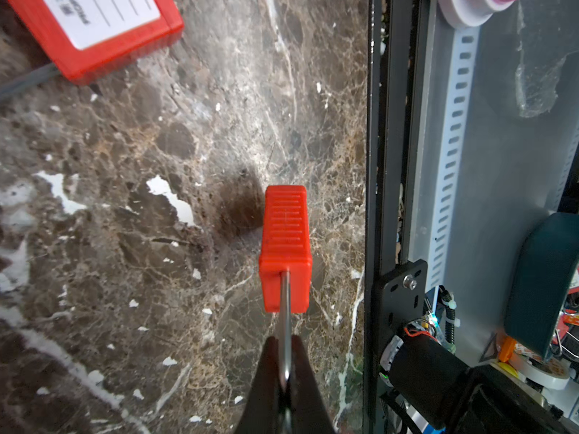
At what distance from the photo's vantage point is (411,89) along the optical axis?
19.2 cm

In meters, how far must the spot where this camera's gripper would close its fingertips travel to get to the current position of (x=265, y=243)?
0.04

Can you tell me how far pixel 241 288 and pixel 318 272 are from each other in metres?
0.06

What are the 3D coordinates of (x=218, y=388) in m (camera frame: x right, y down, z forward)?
(-0.051, 0.113, 0.175)

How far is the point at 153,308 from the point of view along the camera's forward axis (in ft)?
0.44

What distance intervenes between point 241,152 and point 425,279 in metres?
0.24

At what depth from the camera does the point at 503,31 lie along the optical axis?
0.23m

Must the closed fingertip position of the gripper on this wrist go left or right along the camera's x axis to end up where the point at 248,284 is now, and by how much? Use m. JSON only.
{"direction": "left", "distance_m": 0.025}

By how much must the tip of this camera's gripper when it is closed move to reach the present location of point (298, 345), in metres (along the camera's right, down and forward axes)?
(0.006, -0.006, -0.009)

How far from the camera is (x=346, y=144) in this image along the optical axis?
0.17 metres

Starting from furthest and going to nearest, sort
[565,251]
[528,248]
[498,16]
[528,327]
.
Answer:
[528,327] > [528,248] > [565,251] > [498,16]

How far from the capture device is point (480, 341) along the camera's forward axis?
450 millimetres

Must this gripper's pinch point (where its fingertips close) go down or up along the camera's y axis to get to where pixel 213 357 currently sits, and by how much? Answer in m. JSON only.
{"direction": "down", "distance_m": 0.040}

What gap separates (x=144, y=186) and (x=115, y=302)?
0.06 m

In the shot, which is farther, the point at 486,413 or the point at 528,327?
the point at 528,327

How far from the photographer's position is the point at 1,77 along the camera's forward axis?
0.273 feet

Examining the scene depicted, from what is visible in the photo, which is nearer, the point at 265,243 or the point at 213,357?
the point at 265,243

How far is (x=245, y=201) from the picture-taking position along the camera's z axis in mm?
145

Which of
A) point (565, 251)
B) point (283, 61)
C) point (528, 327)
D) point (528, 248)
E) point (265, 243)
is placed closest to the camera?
point (265, 243)

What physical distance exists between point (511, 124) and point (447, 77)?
0.485 feet

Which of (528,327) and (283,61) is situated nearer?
(283,61)

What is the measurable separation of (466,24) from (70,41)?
0.24m

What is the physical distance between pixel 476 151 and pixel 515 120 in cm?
8.0

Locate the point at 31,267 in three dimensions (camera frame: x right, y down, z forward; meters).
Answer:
(-0.111, 0.020, 0.103)

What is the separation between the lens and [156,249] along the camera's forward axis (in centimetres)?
12.7

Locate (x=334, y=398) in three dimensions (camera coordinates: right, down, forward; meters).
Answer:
(0.046, 0.175, 0.258)

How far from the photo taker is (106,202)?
4.32 inches
